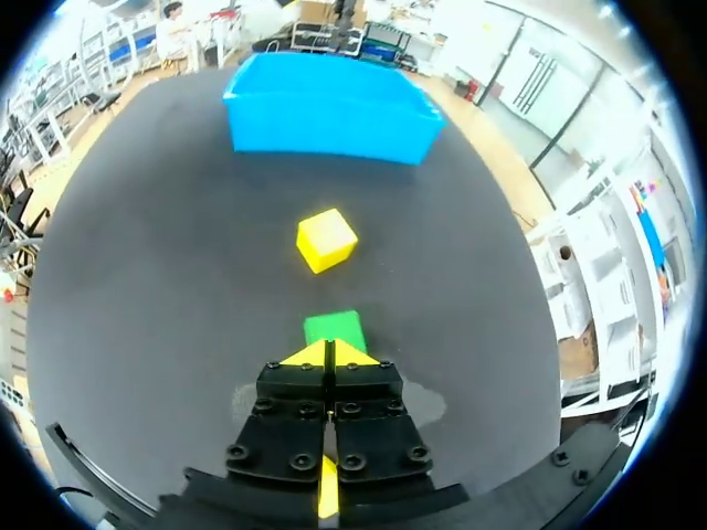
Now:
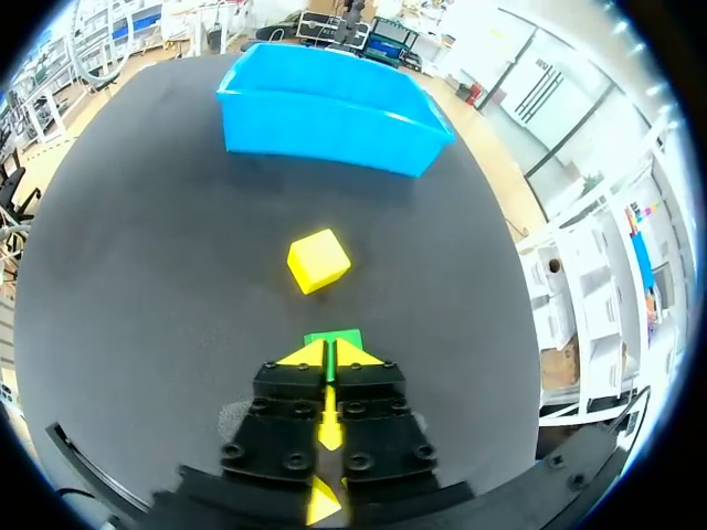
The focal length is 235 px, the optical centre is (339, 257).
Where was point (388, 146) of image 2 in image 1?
[386, 137]
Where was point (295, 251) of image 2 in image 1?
[304, 230]
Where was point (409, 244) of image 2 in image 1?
[413, 226]
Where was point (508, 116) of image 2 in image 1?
[507, 109]
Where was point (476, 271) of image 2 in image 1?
[482, 250]
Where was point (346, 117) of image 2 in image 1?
[344, 112]
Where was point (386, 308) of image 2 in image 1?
[395, 287]
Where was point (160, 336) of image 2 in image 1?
[174, 322]
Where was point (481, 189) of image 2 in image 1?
[481, 174]
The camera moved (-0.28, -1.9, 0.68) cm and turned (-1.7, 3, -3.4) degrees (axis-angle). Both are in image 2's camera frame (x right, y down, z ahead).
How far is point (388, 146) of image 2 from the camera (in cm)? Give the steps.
In image 1: (386, 137)
Lens distortion: too large to triangulate
Depth by eye ≈ 20.5 cm
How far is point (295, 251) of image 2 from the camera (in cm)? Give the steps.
In image 1: (304, 230)
Lens distortion: small
With the camera's turn undone = (304, 230) rotated by (1.7, -3, 3.4) degrees = (293, 220)
Disparity in y = 220 − 251 = -31 px
Pixels from centre = 220 − 257 = -37 px
Depth = (focal length × move down − pixels from centre × move ahead) ÷ disparity = (235 × (-1.9) − (-37) × 0.68) ÷ (-31) = (-446.5 − (-25.16)) ÷ (-31) = -421.34 ÷ (-31) = 13.6 cm
